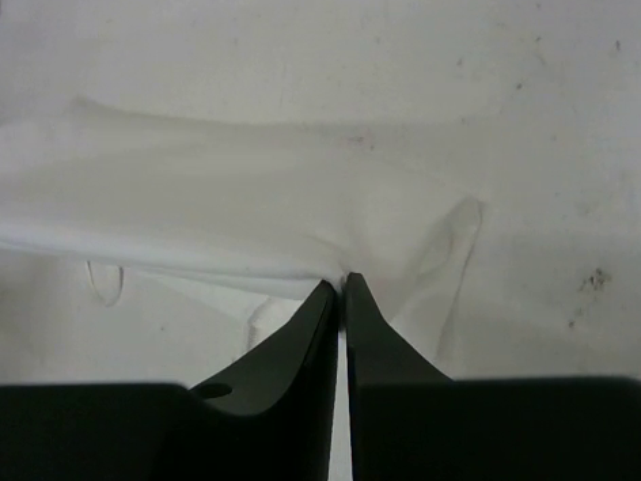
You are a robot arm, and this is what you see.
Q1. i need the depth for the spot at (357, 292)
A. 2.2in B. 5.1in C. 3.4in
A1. B.

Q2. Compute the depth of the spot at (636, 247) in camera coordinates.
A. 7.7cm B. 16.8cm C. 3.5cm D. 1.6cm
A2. B.

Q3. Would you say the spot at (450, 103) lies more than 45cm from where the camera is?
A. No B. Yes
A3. A.

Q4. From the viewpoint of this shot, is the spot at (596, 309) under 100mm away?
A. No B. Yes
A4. A.

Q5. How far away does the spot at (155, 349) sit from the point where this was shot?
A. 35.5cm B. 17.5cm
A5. A.

